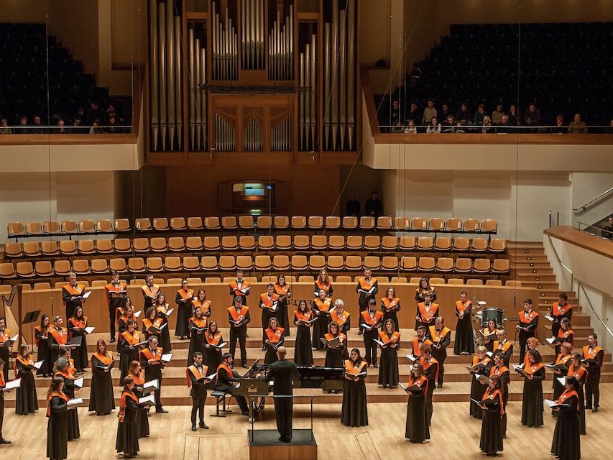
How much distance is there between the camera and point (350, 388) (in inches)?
540

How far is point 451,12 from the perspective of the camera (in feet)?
72.5

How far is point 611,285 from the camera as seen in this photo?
15.8 metres

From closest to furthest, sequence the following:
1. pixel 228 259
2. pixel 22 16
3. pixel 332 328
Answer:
1. pixel 332 328
2. pixel 228 259
3. pixel 22 16

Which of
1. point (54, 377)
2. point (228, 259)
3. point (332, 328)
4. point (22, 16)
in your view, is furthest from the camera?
point (22, 16)

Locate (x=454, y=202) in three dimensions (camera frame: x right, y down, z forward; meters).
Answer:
(2.82, -0.53, 20.05)

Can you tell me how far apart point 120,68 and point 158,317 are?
7.36 m

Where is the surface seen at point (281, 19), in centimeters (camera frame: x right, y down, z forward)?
(-47, -395, 1963)

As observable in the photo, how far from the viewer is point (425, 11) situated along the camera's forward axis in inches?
863

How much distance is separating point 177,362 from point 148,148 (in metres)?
5.50

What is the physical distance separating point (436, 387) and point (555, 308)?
2183 mm

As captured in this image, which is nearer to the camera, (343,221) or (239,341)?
(239,341)

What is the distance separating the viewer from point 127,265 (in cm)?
1778

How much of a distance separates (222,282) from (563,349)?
20.0ft

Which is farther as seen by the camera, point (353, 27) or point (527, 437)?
point (353, 27)

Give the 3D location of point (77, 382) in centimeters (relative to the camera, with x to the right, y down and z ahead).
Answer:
(-278, 185, 1263)

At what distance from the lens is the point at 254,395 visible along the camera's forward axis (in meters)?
12.2

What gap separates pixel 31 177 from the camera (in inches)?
757

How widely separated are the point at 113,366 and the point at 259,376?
3.03 m

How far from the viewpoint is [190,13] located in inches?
767

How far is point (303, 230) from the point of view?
64.9 feet

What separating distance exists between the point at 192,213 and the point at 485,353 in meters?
9.16

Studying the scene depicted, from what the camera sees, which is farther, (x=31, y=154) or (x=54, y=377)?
(x=31, y=154)
